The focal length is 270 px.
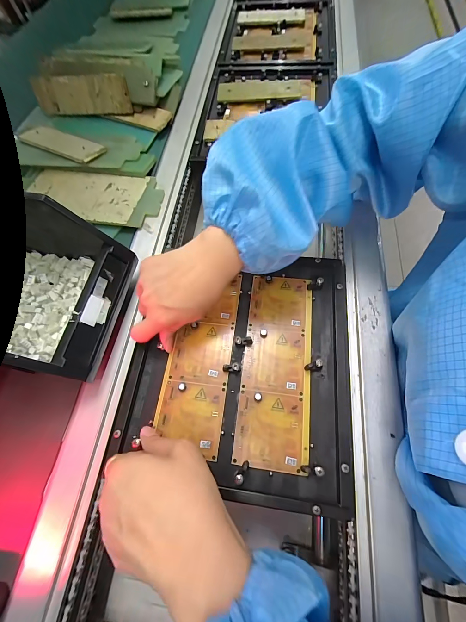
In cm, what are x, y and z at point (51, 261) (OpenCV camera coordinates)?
(-23.0, -6.3, 34.1)

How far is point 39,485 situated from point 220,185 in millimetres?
340

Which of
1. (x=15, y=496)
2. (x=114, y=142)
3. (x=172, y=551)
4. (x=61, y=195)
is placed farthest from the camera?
(x=114, y=142)

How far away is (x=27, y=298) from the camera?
1.065 feet

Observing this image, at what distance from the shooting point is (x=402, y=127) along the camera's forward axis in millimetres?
209

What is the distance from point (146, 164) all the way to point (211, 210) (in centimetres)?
24.4

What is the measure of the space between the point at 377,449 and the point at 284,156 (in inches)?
11.10

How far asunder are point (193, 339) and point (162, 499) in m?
0.17

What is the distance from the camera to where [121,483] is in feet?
0.62

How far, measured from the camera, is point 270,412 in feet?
0.92

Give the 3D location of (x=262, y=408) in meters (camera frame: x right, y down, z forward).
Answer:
(0.031, 0.103, 0.282)

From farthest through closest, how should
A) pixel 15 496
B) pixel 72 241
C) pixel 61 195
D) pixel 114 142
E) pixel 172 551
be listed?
pixel 114 142, pixel 61 195, pixel 72 241, pixel 15 496, pixel 172 551

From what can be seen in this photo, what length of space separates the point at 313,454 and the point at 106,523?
182 millimetres

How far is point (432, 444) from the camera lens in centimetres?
17.0

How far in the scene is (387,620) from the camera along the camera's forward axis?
0.21 m

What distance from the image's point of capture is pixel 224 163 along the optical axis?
0.23 meters

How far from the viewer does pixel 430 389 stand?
184 mm

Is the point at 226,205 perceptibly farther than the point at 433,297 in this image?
Yes

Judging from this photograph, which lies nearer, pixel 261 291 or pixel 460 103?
pixel 460 103

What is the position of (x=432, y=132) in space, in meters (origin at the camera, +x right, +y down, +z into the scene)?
(0.147, -0.132, 0.198)

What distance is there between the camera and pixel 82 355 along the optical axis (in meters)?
0.27

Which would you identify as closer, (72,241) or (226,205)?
(226,205)

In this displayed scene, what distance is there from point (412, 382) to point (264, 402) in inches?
5.39
